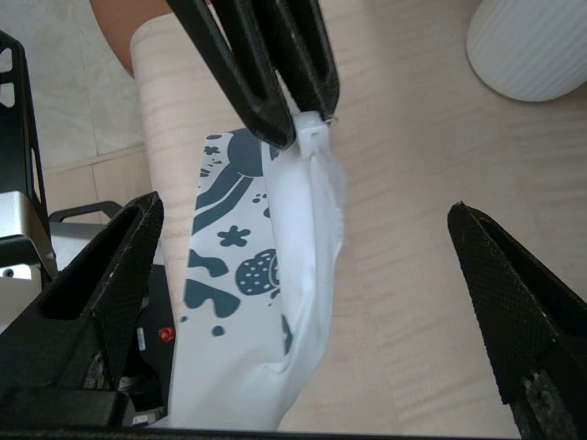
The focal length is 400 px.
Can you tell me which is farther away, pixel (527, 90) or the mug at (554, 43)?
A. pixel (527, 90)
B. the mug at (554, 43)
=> A.
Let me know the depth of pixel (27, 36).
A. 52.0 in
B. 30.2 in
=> A.
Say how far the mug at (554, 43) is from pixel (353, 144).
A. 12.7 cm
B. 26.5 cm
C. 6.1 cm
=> A.
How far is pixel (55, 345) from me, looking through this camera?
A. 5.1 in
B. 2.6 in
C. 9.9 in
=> B.
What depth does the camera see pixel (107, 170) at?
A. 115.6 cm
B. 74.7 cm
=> A.
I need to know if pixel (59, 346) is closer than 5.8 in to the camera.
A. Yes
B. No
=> A.
